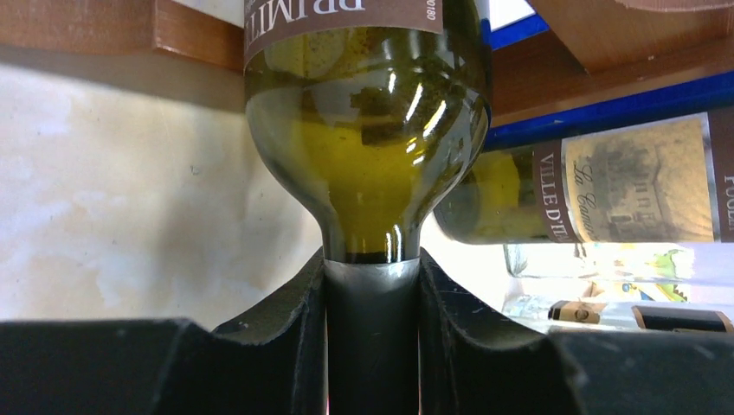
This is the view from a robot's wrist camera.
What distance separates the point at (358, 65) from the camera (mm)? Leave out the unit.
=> 86
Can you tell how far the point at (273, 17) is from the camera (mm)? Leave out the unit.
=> 91
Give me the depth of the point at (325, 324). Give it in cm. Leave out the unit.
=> 11
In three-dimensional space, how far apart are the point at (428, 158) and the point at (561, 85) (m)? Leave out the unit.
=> 0.08
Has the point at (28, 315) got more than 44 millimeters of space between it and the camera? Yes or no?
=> yes
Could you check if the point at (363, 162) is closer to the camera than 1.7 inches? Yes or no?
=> no
